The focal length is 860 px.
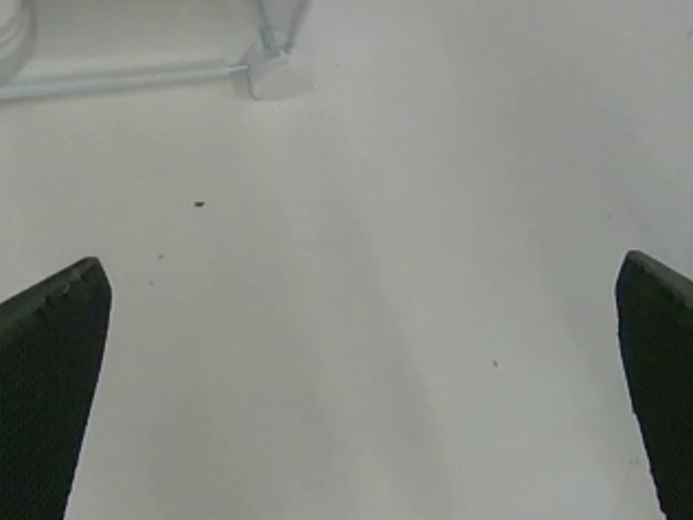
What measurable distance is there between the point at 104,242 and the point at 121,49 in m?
0.100

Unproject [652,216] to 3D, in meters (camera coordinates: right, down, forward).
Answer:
(0.181, -0.026, 0.504)

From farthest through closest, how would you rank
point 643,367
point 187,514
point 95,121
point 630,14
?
point 630,14, point 95,121, point 187,514, point 643,367

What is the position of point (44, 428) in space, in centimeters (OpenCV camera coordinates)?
(-4.2, 2.3, 12.3)

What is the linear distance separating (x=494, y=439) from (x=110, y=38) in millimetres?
278

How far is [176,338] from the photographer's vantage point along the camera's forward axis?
409 mm

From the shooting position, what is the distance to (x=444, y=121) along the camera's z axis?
48.8 centimetres

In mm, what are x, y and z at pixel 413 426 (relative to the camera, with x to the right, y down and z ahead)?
(32, 79, 425)

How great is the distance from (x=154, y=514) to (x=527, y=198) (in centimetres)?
25.5

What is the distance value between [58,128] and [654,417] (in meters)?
0.362

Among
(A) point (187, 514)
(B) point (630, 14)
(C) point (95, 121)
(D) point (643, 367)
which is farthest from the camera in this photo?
(B) point (630, 14)

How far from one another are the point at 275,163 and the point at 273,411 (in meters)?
0.127

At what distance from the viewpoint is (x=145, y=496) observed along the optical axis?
38.4 centimetres

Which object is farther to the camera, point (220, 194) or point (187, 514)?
point (220, 194)

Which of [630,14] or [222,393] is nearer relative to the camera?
[222,393]

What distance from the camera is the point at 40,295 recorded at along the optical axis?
0.125 meters

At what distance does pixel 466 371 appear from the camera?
1.448 ft

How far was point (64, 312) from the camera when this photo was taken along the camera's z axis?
0.425 feet

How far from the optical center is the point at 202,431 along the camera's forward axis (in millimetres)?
399

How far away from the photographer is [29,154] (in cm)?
41.8

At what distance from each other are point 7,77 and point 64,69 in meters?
0.028

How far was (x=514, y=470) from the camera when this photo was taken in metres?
0.431
